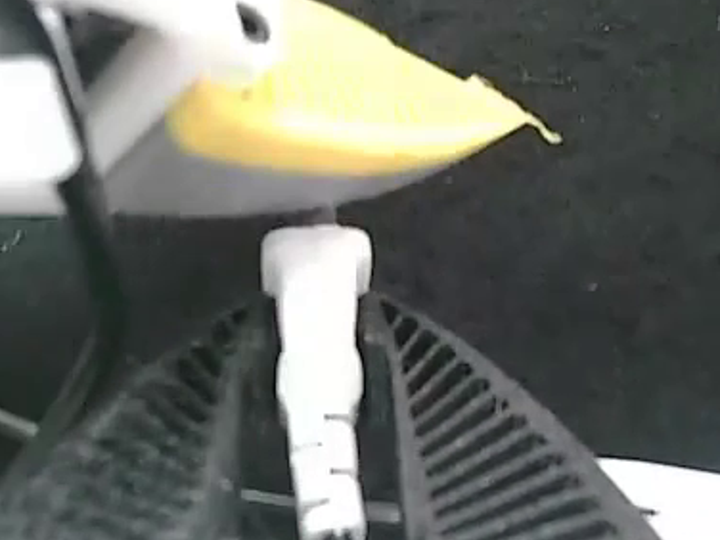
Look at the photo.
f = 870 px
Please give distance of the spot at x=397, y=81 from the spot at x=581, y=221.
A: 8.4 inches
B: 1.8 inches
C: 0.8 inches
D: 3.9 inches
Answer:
D
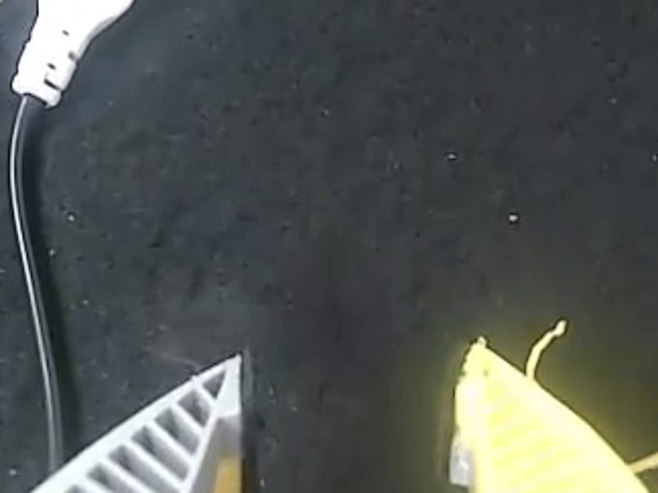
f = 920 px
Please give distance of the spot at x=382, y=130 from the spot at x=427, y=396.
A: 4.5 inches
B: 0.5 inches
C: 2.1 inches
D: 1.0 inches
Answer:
C
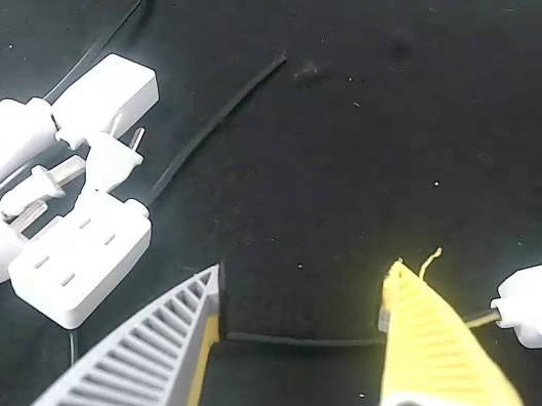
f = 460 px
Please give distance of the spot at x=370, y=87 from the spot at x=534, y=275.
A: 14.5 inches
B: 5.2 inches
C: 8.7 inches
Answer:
B
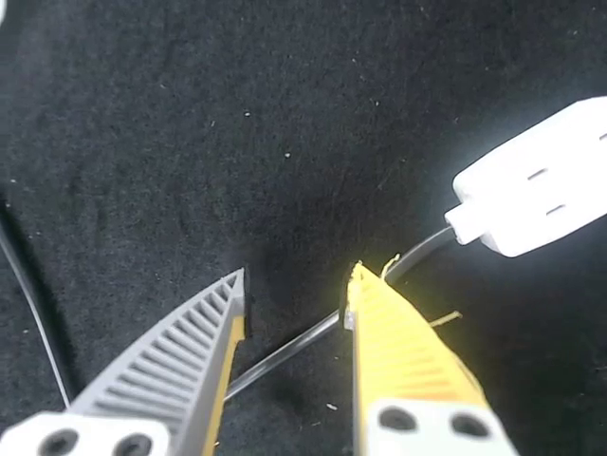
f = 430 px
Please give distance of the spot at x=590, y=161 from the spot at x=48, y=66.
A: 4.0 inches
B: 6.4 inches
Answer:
B
